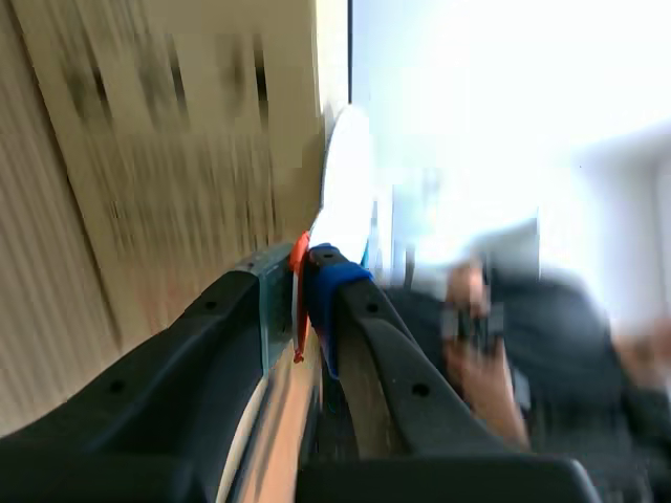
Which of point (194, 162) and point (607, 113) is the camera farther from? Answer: point (607, 113)
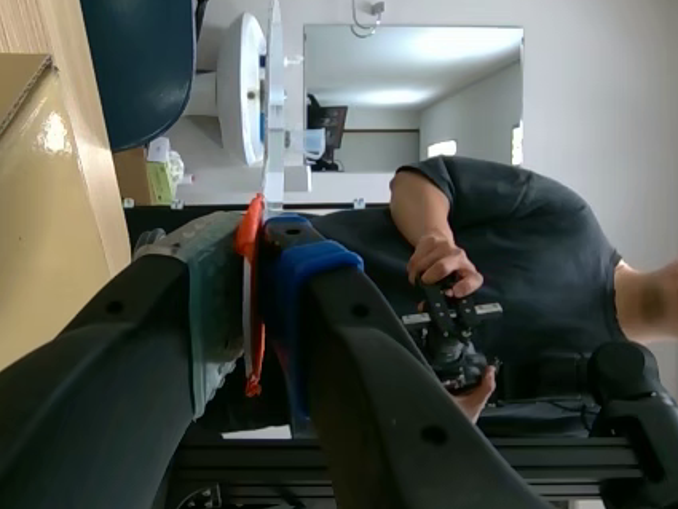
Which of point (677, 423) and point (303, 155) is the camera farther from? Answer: point (303, 155)
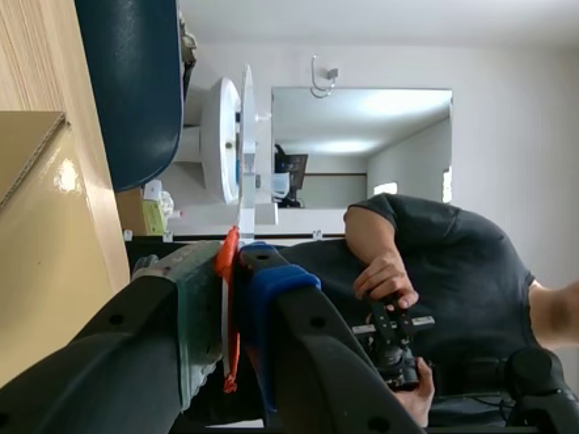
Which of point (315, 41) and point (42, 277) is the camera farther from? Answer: point (315, 41)
